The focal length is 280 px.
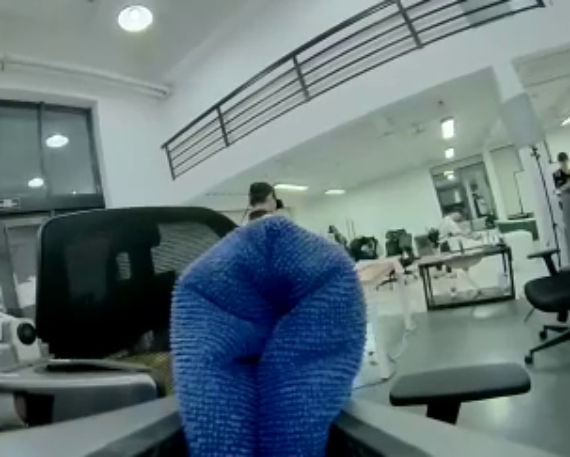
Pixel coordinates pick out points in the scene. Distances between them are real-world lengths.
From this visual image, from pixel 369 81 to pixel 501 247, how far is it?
238.1 cm

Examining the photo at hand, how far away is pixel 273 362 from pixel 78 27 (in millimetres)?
5960

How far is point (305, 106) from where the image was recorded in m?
3.709

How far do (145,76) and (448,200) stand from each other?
737.8 cm

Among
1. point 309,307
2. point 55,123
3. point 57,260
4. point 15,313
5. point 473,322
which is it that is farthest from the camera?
point 55,123

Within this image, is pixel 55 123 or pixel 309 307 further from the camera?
pixel 55 123

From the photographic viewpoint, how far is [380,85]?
3.144 meters

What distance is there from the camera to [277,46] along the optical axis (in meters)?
3.921

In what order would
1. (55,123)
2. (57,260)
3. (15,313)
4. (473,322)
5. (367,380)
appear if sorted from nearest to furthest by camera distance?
(57,260), (367,380), (473,322), (15,313), (55,123)

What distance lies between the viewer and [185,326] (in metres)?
0.074

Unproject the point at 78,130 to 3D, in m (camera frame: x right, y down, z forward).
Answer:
(-3.764, -1.879, 4.377)

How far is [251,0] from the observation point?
4.020 metres

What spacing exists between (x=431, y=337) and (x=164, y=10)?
594.7cm

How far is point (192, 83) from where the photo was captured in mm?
4969

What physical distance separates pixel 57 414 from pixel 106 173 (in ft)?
17.428

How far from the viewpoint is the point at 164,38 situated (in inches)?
176.13

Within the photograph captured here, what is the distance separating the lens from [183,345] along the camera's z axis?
2.79 inches

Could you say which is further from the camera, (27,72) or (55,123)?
(55,123)

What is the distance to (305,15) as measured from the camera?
364.1cm

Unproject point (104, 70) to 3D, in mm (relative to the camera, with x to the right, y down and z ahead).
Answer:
(-3220, -2956, 4287)

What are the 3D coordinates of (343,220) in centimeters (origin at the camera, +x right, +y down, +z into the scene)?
(151.4, -20.5, 734.1)

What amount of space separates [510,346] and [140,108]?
662.1 cm

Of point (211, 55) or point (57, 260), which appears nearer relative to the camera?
point (57, 260)
